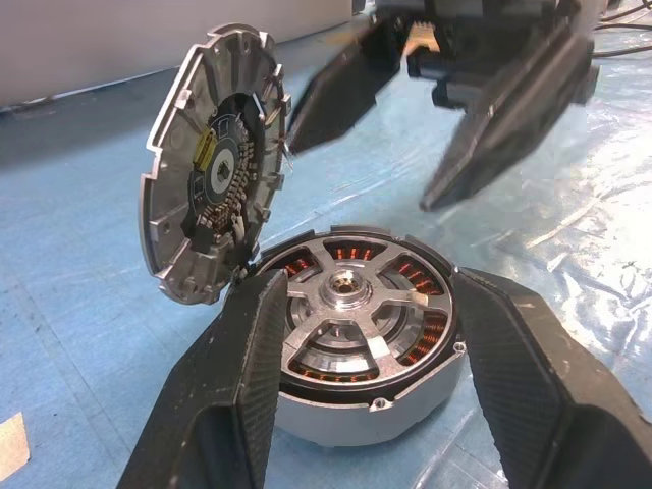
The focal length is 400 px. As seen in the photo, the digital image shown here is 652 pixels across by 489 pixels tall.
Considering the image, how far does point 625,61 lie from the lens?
20.95 inches

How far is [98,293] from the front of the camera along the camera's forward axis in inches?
8.61

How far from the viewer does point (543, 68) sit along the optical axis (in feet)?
0.400

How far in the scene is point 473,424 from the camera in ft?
0.501

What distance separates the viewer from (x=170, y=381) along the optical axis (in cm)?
6.6

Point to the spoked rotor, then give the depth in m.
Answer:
[357,321], 0.146 m

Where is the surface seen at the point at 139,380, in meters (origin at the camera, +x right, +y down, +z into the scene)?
(-0.082, 0.057, 0.173)

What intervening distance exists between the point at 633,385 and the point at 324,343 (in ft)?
0.434

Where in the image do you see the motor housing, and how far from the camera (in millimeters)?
(357, 402), 121 millimeters

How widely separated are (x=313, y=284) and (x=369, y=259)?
1.11 inches

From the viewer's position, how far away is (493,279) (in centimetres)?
8.7

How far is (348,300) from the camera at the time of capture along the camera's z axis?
154mm

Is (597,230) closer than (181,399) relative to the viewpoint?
No

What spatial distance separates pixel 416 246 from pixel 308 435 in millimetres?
87

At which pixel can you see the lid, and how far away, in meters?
(209,168), 0.126 meters

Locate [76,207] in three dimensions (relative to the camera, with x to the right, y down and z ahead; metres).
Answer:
(-0.189, -0.031, 0.298)

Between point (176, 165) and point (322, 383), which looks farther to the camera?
point (322, 383)

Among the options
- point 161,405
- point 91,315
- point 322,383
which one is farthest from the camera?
point 91,315

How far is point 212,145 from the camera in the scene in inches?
4.79

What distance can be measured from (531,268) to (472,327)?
15.3 cm
